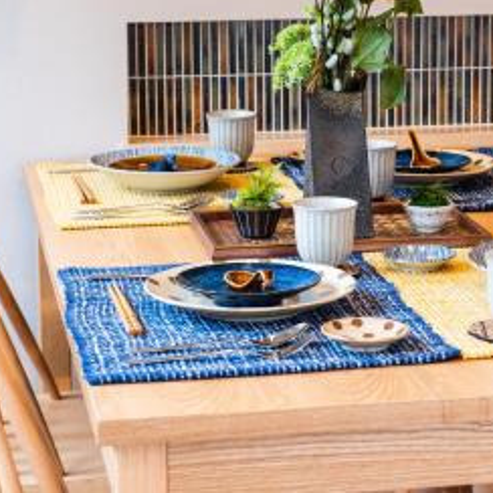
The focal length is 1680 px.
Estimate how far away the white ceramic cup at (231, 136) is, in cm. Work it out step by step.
Opposite edges: (241, 109), (241, 164)
Real size ≈ 9.4 cm
Size in the image = 164 − 109 = 55 px
Depth = focal length × real size / size in the image = 1680 × 9.4 / 55 = 287.1 cm
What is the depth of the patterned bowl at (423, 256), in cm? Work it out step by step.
Opposite edges: (383, 255), (455, 255)
Real size ≈ 9.4 cm
Size in the image = 455 − 383 = 72 px
Depth = focal length × real size / size in the image = 1680 × 9.4 / 72 = 219.3 cm
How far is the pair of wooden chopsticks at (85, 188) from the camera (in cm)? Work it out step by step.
Opposite edges: (79, 175), (89, 205)
Real size ≈ 5.1 cm
Size in the image = √((89 − 79)² + (205 − 175)²) = 32 px
Depth = focal length × real size / size in the image = 1680 × 5.1 / 32 = 267.8 cm
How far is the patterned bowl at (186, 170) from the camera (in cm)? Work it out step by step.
Opposite edges: (90, 163), (239, 160)
Real size ≈ 24.0 cm
Size in the image = √((239 − 90)² + (163 − 160)²) = 149 px
Depth = focal length × real size / size in the image = 1680 × 24.0 / 149 = 270.6 cm
